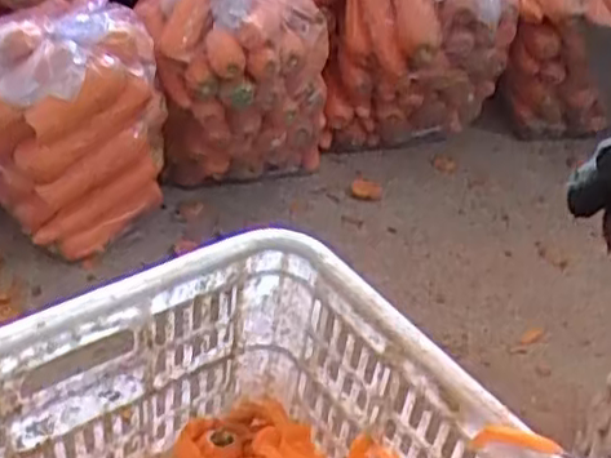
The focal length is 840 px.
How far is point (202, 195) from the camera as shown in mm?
1361

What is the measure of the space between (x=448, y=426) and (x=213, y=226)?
0.764 metres

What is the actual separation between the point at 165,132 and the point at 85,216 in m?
0.203

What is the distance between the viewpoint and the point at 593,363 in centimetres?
109.2

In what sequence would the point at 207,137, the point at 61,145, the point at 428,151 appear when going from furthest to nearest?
the point at 428,151 > the point at 207,137 > the point at 61,145

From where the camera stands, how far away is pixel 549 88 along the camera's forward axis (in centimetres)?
133.2

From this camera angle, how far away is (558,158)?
162.0 centimetres

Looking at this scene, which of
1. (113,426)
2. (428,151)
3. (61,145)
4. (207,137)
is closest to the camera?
(113,426)

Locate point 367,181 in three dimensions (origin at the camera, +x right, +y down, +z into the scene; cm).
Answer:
(10.2, -7.9, 140.8)

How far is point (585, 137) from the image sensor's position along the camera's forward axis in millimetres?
1602

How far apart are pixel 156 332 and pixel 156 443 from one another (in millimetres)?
149

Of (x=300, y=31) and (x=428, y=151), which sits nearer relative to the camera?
(x=300, y=31)

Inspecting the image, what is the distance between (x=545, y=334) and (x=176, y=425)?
54.4cm

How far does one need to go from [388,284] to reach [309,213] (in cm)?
26.5

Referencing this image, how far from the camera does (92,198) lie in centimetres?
110.8

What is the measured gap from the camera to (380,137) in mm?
1527

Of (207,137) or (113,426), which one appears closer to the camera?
(113,426)

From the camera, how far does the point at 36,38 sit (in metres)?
1.100

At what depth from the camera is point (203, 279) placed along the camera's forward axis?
0.689m

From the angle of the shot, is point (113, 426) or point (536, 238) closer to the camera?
point (113, 426)

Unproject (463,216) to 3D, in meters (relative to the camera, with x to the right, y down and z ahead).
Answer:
(0.251, -0.020, 1.361)

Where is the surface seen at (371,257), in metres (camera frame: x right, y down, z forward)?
(0.096, 0.042, 1.236)

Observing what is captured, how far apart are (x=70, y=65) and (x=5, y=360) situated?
54.5 cm
